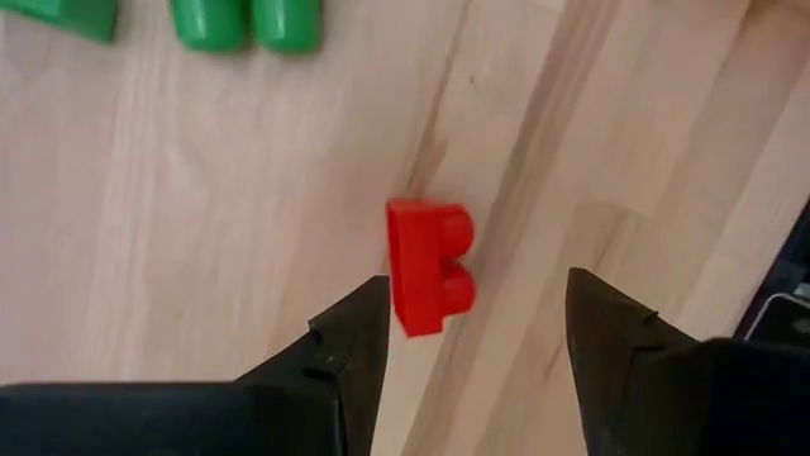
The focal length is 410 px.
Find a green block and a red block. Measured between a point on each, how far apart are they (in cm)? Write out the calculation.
Green block: pixel (287, 23), depth: about 16.9 cm
Red block: pixel (428, 227), depth: about 19.2 cm
Gap across the image: about 10.3 cm
Depth gap = 19.2 - 16.9 = 2.3 cm
Straight-line distance = sqrt(gap across the image^2 + depth gap^2) = sqrt(10.3^2 + 2.3^2) = 10.6 cm
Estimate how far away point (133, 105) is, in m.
0.192
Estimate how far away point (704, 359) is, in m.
0.046
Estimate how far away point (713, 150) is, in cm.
23.4
